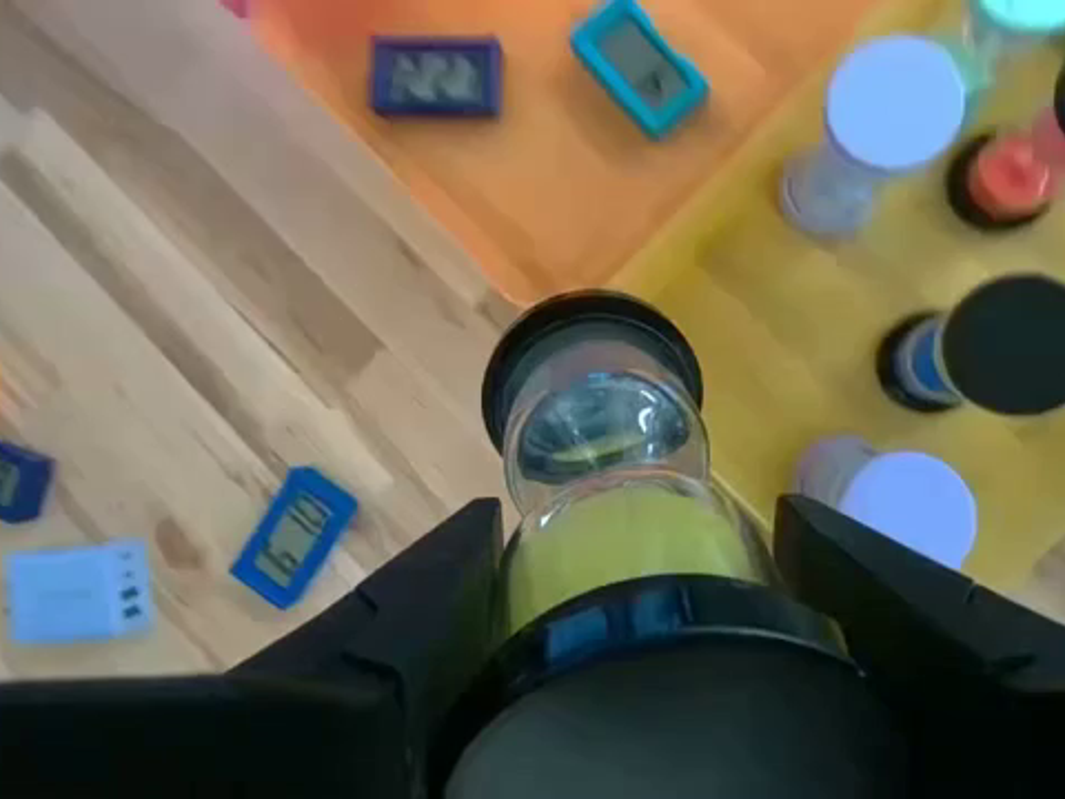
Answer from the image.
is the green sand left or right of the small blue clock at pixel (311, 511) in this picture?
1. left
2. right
2. right
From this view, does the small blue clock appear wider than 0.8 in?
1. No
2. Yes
2. Yes
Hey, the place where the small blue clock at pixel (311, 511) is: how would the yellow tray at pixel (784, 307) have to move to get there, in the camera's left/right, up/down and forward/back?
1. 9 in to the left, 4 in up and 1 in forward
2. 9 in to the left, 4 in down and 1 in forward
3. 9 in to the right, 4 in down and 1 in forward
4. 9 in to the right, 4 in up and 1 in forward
2. 9 in to the left, 4 in down and 1 in forward
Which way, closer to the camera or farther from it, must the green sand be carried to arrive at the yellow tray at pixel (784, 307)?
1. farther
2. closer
1. farther
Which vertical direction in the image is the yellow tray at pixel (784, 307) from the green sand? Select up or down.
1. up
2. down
1. up
